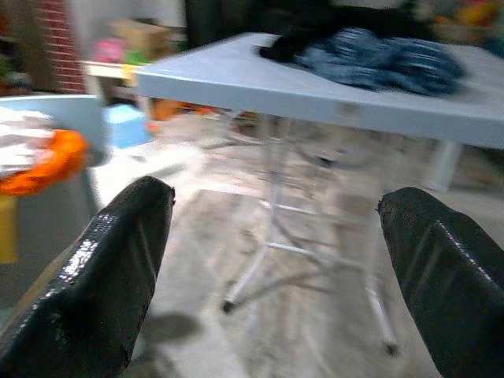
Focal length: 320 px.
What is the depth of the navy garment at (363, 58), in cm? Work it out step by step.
Actual size ~ 27.9 cm
Edge pixels: (306, 48), (461, 76)
Size in pixels = sqrt((461 - 306)**2 + (76 - 48)**2) = 158 px
Depth = focal length * actual size / size in pixels = 320 * 27.9 / 158 = 56.5 cm
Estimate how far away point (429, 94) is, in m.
0.537
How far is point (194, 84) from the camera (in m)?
0.574
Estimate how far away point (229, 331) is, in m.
0.945
